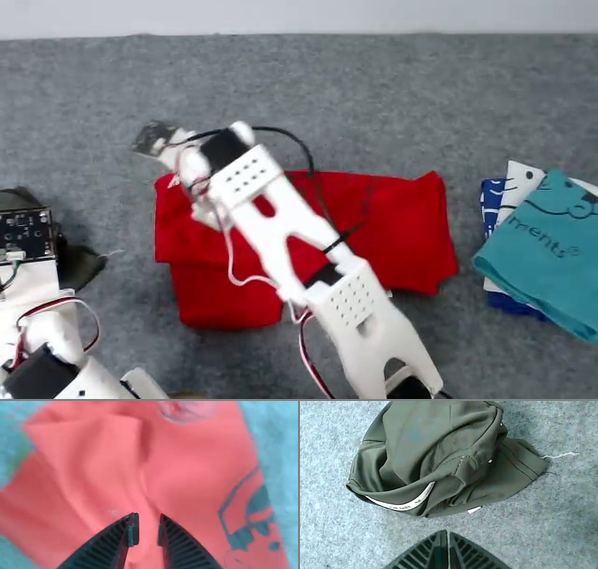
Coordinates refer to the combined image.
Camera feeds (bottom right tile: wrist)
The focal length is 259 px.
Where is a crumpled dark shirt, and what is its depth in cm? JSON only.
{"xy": [435, 429], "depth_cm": 19.5}
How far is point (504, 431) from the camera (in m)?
0.21
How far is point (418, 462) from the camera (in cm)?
20.5
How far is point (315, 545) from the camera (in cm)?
32.2
